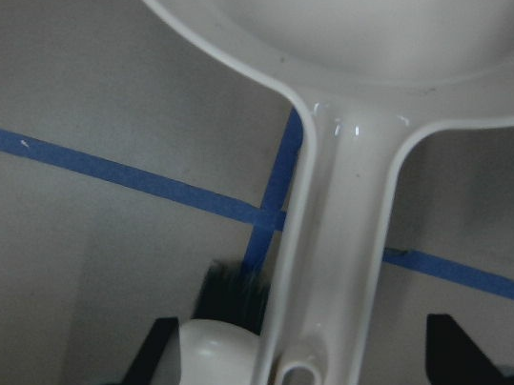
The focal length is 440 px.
The white dustpan at (395,41) — how much sideways and how much up or down to line up? (in mm) 42 millimetres right, 110 millimetres up
gripper pushed 70 millimetres where it points... still short of the white dustpan at (395,41)? no
